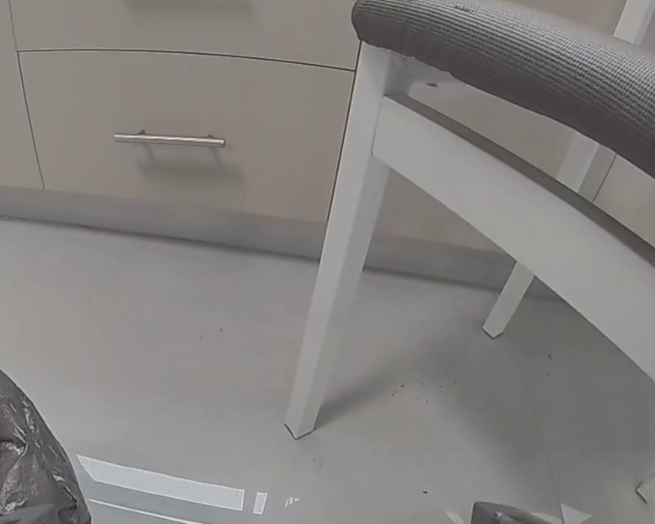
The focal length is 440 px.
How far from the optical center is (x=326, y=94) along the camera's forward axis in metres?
0.528

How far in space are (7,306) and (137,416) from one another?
29.6 cm

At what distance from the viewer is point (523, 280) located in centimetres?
62.7

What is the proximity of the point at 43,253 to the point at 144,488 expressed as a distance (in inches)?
18.40

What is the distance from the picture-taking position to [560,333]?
0.726 m

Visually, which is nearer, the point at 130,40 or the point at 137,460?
the point at 137,460

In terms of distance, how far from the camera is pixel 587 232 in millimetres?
171

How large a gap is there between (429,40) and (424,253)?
57.0 centimetres

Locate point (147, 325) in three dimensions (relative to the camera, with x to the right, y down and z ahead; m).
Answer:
(-0.252, 0.089, 0.575)

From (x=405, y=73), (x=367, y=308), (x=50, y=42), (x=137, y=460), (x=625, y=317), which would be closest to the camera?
(x=625, y=317)

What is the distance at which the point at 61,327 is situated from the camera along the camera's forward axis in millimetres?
539

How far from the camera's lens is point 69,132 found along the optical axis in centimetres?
54.9

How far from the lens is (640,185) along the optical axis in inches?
23.07

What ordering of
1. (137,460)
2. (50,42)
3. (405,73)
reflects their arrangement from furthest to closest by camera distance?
(50,42)
(137,460)
(405,73)

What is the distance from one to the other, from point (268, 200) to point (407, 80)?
392 millimetres

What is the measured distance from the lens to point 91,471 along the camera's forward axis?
39.6 centimetres

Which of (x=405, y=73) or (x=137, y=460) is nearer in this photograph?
(x=405, y=73)

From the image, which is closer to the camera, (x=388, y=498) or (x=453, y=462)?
(x=388, y=498)

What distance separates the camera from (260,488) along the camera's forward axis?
42.9 centimetres

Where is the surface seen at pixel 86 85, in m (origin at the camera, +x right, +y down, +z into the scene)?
(-0.314, -0.244, 0.508)

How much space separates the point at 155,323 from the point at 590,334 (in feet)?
2.450

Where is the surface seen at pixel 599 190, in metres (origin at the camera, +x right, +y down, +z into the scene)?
(0.400, -0.107, 0.596)

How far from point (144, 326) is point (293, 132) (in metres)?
0.337
